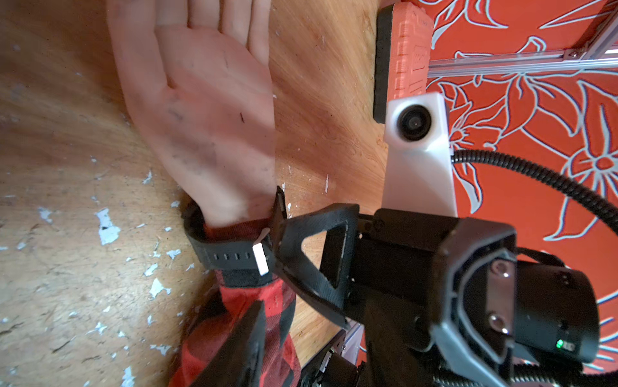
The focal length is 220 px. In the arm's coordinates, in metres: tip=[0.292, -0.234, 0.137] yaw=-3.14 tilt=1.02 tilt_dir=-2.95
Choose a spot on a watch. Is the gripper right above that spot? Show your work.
Watch: at (231, 258)
Going straight down, the gripper lands at: (209, 254)
Error right in the picture ≈ 0.007 m
Error up in the picture ≈ -0.003 m
Picture right, in the arm's axes = (cos(yaw), sin(yaw)) = (cos(-3.14), sin(-3.14)) = (-1.000, -0.002)
Picture up, in the arm's axes = (-sin(yaw), cos(yaw)) = (0.002, -1.000)
Move = error right * picture right + error up * picture up = 0.007 * (-1.000, -0.002) + (-0.003) * (0.002, -1.000) = (-0.007, 0.003) m
Goal = tip + move = (0.292, -0.234) + (-0.007, 0.003) = (0.285, -0.231) m
Distance to move = sqrt((-0.007)^2 + 0.003^2) = 0.008 m
Lined up (within 0.02 m)? 0.008 < 0.02, so yes
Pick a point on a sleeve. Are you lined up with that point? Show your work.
Sleeve: at (234, 298)
Going straight down, the gripper lands at: (209, 254)
Error right in the picture ≈ 0.011 m
Error up in the picture ≈ -0.039 m
Picture right, in the arm's axes = (cos(yaw), sin(yaw)) = (cos(-3.14), sin(-3.14)) = (-1.000, -0.002)
Picture up, in the arm's axes = (-sin(yaw), cos(yaw)) = (0.002, -1.000)
Move = error right * picture right + error up * picture up = 0.011 * (-1.000, -0.002) + (-0.039) * (0.002, -1.000) = (-0.011, 0.039) m
Goal = tip + move = (0.292, -0.234) + (-0.011, 0.039) = (0.281, -0.195) m
Distance to move = sqrt((-0.011)^2 + 0.039^2) = 0.041 m
Lined up (within 0.02 m)? 0.041 >= 0.02, so no
